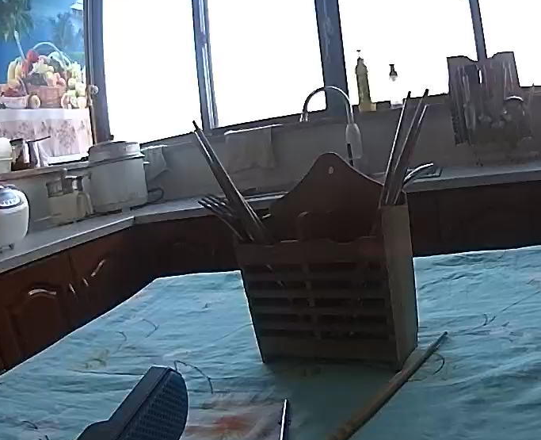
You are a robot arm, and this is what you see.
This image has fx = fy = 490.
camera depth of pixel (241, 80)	2.31m
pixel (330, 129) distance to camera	1.97m
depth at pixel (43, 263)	1.32m
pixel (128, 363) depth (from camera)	0.50m
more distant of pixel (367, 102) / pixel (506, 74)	Pixel (367, 102)
